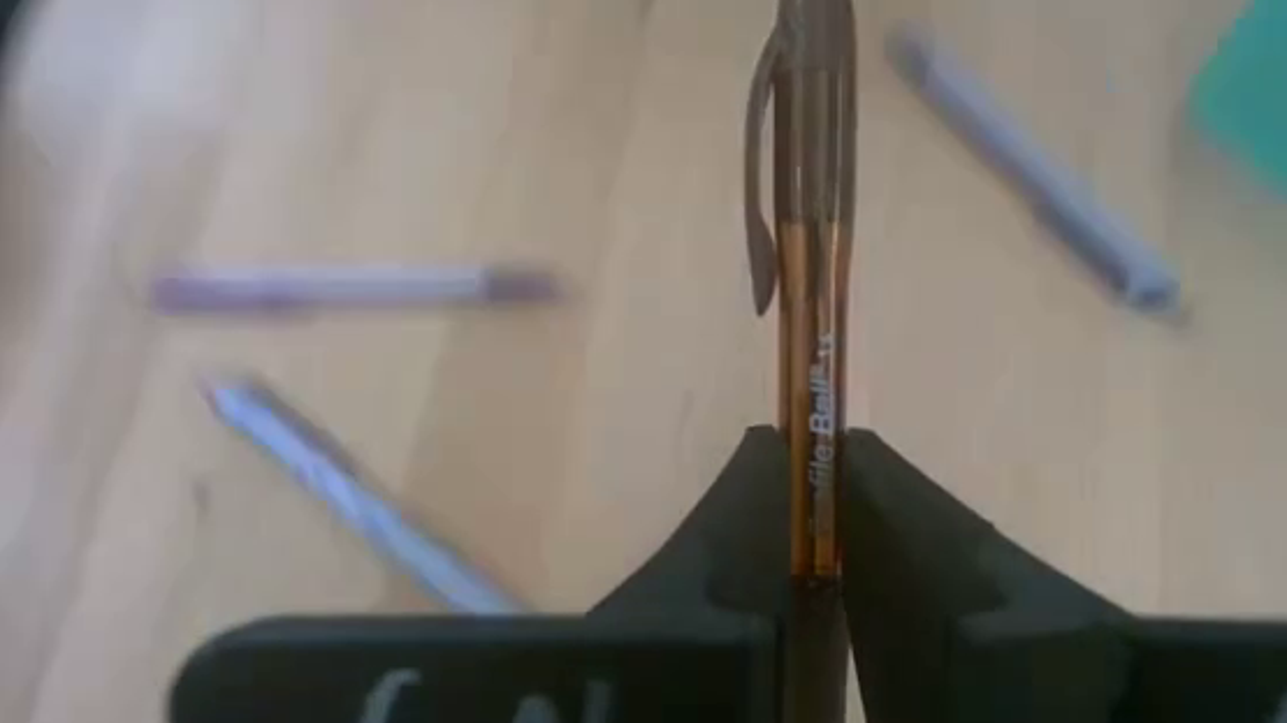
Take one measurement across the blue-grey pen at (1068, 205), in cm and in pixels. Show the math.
Actual span: about 13.8 cm
Endpoints: (895, 32), (1172, 309)
Apparent span = sqrt((1172 - 895)^2 + (309 - 32)^2) = 392 px
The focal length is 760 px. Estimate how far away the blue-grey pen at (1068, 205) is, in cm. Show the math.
Depth = focal length * actual span / apparent span = 760 * 13.8 / 392 = 26.8 cm
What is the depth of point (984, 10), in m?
0.279
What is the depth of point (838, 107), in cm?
8.8
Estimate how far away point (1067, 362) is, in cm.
24.5
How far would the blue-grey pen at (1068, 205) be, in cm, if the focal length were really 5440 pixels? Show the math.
Depth = focal length * actual span / apparent span = 5440 * 13.8 / 392 = 191.5 cm
